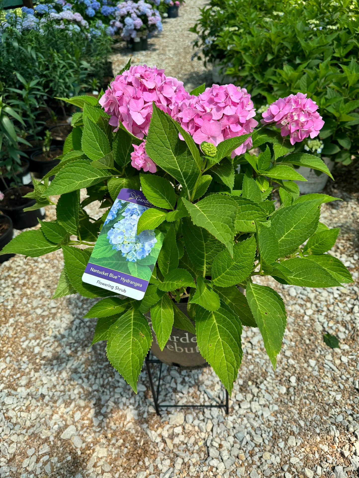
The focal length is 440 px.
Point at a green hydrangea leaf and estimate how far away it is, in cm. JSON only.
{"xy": [220, 342], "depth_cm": 68.7}
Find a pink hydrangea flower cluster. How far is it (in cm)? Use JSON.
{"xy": [140, 97], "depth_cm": 67.6}
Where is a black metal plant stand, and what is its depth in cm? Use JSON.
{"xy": [169, 405], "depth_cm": 106.0}
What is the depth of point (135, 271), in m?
0.68
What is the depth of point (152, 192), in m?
0.69
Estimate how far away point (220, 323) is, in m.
0.70
